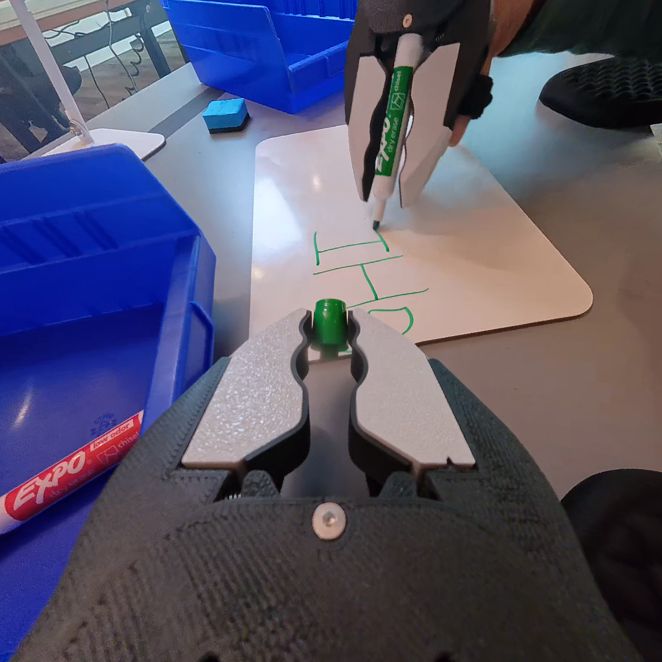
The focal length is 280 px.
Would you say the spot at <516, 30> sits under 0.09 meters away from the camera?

no

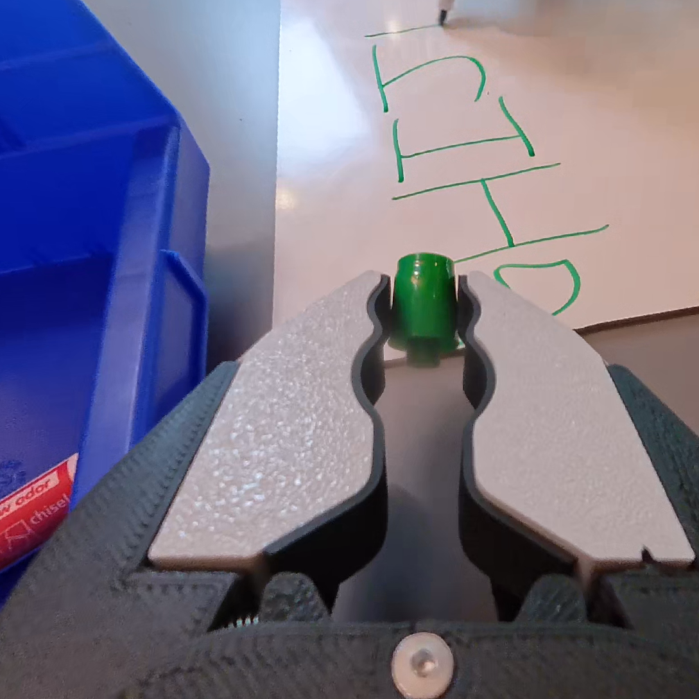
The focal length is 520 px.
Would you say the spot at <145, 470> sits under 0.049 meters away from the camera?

no

